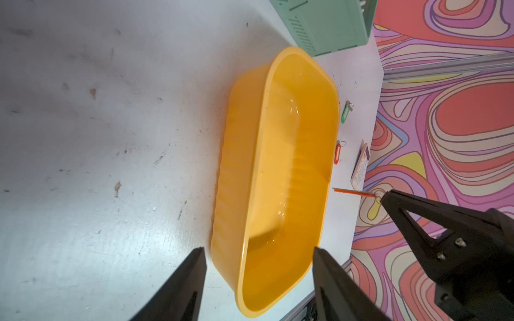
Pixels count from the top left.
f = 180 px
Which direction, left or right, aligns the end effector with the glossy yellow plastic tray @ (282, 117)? Right
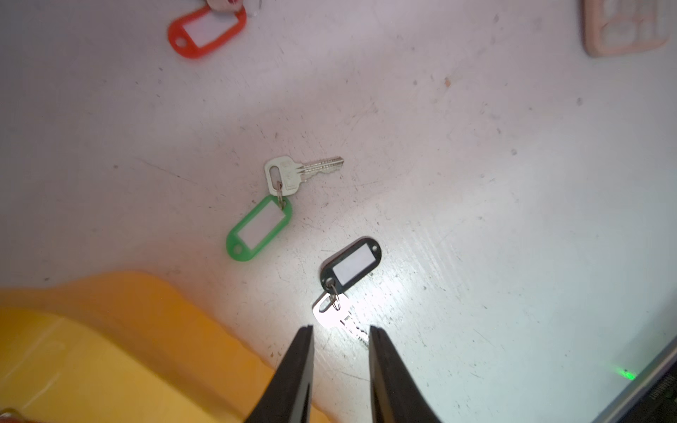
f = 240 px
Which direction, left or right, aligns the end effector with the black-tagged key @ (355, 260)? Right
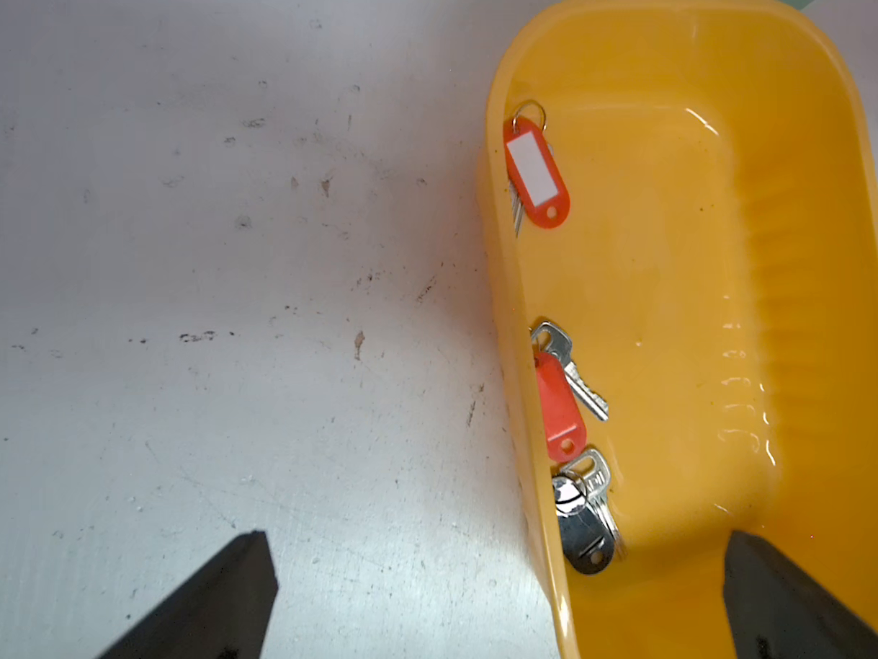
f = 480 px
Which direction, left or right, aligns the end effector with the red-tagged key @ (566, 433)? Right
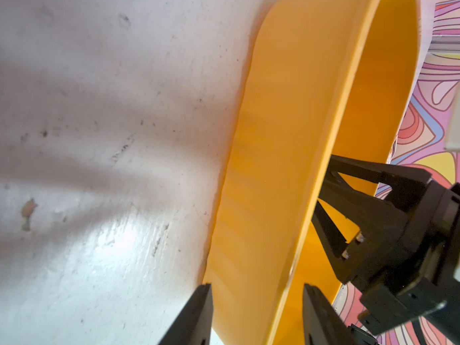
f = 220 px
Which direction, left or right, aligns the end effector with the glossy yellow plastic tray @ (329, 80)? Right
